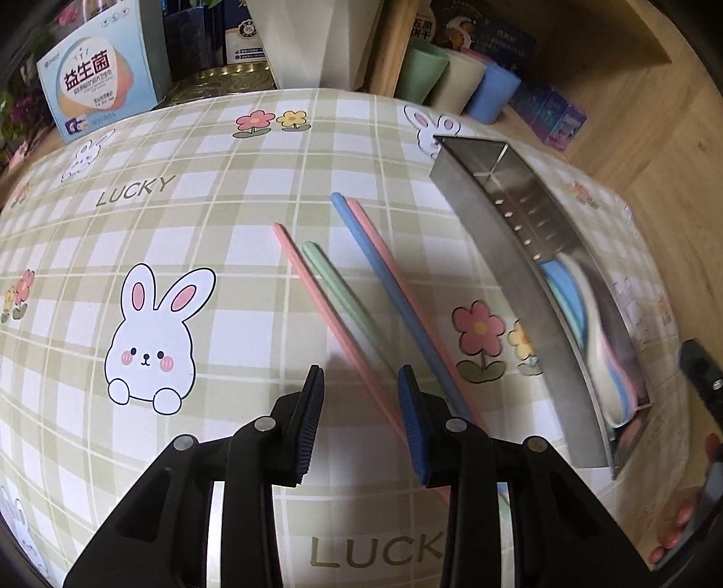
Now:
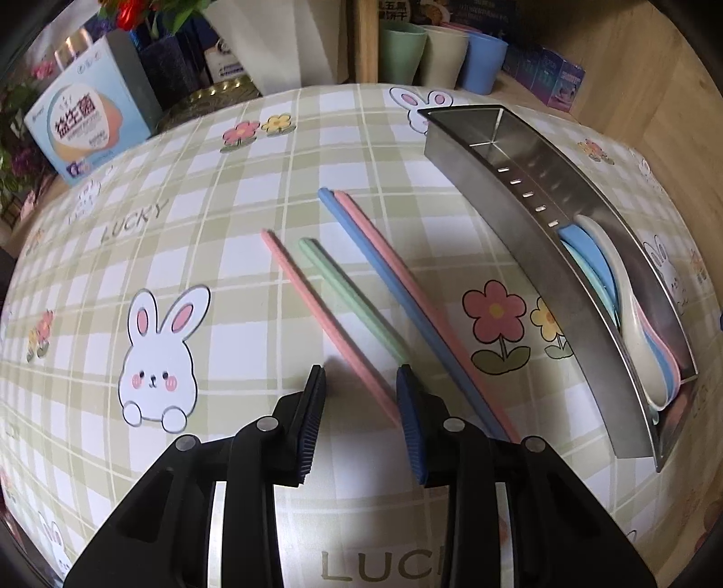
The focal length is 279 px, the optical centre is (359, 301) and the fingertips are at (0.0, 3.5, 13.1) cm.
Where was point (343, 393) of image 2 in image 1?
[341, 388]
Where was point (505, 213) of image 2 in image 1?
[497, 242]
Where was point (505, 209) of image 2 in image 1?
[498, 238]
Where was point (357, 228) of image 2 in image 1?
[365, 236]
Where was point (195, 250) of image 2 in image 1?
[202, 232]
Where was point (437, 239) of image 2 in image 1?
[434, 257]
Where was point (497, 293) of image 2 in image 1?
[481, 312]
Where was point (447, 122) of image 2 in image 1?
[458, 151]
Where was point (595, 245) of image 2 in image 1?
[570, 281]
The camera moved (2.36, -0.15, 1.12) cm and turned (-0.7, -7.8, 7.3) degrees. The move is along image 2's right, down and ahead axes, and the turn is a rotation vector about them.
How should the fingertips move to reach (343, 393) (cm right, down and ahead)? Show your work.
Match in image 1: (341, 388)
Lens distortion: small
With the camera's turn undone = (341, 388) rotated by (0.7, 7.8, -7.3) degrees = (390, 384)
Parallax in x = 390 - 343 = 47 px
Pixels from centre = 390 - 359 = 31 px
Depth = (focal length * move right - pixels from centre * move ahead) / parallax = (279 * 2.36 - 31 * 1.12) / 47 = (658.44 - 34.72) / 47 = 623.72 / 47 = 13.3 cm
Right of the camera: about -0.8 cm
Down from the camera: about 4.6 cm
Offset = (right, down, depth) - fingertips = (-0.8, 4.6, 13.3) - (0.0, 3.5, 13.1) = (-0.8, 1.1, 0.2) cm
Is that point where the fingertips would close? maybe
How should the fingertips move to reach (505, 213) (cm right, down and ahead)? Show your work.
Match in image 1: (497, 242)
Lens distortion: too large to triangulate
Depth: about 14.6 cm
Right of the camera: about 8.8 cm
Down from the camera: about -5.3 cm
Offset = (right, down, depth) - fingertips = (8.8, -5.3, 14.6) - (0.0, 3.5, 13.1) = (8.8, -8.8, 1.5) cm
Is that point where the fingertips would close? no
